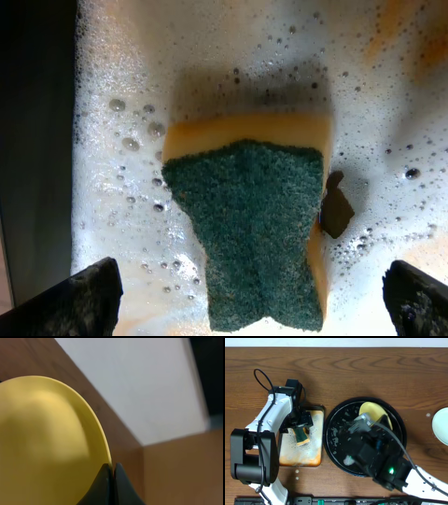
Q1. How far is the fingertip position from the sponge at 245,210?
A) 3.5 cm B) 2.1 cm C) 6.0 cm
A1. B)

